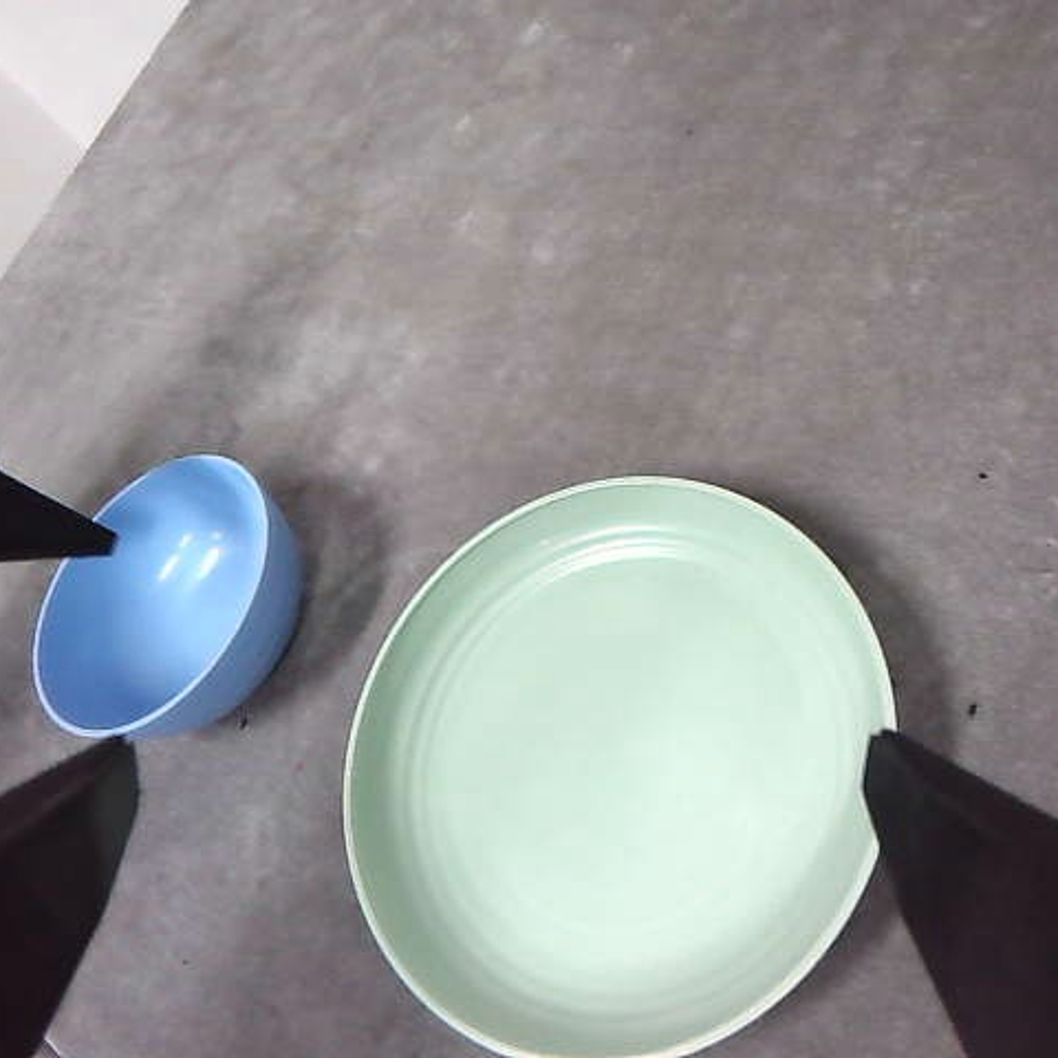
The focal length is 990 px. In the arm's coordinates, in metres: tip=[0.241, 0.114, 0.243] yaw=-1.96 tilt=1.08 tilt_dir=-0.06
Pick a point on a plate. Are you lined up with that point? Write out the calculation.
Plate: at (616, 761)
Where the gripper would land if lowered vertically: (905, 1031)
Error right in the picture ≈ -0.076 m
Error up in the picture ≈ 0.088 m
Picture right, in the arm's axes = (cos(yaw), sin(yaw)) = (cos(-1.96), sin(-1.96)) = (-0.379, -0.925)
Picture up, in the arm's axes = (-sin(yaw), cos(yaw)) = (0.925, -0.379)
Move = error right · picture right + error up · picture up = -0.076 · (-0.379, -0.925) + 0.088 · (0.925, -0.379) = (0.110, 0.037) m
New position = tip + move = (0.241, 0.114) + (0.110, 0.037) = (0.351, 0.151) m
Length of the move = √(0.110² + 0.037²) = 0.116 m
Lined up (within 0.02 m)? 0.116 ≥ 0.02, so no
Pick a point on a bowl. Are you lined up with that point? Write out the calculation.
Bowl: at (177, 598)
Where the gripper would land if lowered vertically: (905, 1031)
Error right in the picture ≈ -0.299 m
Error up in the picture ≈ 0.209 m
Picture right, in the arm's axes = (cos(yaw), sin(yaw)) = (cos(-1.96), sin(-1.96)) = (-0.379, -0.925)
Picture up, in the arm's axes = (-sin(yaw), cos(yaw)) = (0.925, -0.379)
Move = error right · picture right + error up · picture up = -0.299 · (-0.379, -0.925) + 0.209 · (0.925, -0.379) = (0.307, 0.197) m
New position = tip + move = (0.241, 0.114) + (0.307, 0.197) = (0.548, 0.311) m
Length of the move = √(0.307² + 0.197²) = 0.365 m
Lined up (within 0.02 m)? 0.365 ≥ 0.02, so no
